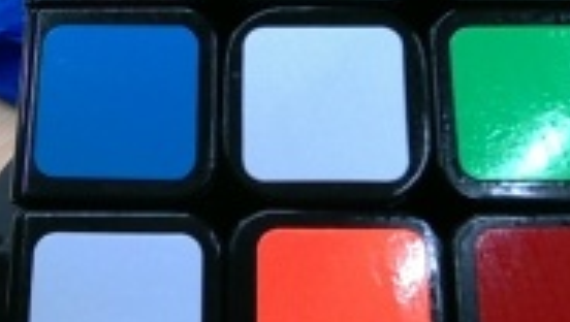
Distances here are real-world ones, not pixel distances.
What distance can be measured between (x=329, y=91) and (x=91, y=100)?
26mm

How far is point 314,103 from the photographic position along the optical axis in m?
0.074

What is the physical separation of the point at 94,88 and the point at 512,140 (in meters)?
0.046

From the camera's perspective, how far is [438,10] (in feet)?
0.260

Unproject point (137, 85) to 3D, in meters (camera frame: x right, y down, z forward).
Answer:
(-0.016, -0.008, 0.073)

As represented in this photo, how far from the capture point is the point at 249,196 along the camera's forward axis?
2.89 inches

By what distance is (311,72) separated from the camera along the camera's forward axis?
0.075 metres

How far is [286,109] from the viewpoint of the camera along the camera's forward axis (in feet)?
0.242

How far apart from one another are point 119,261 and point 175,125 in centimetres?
1.6

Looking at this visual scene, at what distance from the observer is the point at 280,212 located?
0.238ft

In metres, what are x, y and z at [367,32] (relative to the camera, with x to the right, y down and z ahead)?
(0.009, -0.014, 0.076)

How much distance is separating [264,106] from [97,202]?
0.021 m

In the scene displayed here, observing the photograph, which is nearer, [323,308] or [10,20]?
[323,308]

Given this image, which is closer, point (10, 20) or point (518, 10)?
point (518, 10)

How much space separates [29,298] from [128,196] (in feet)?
0.050

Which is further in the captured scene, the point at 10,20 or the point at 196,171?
the point at 10,20

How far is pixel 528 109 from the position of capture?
7.6 cm

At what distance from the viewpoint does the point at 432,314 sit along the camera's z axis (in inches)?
2.78

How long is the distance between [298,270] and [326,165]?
0.012m

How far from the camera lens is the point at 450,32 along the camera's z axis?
0.252 feet

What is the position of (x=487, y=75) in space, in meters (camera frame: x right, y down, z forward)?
(0.022, -0.009, 0.076)
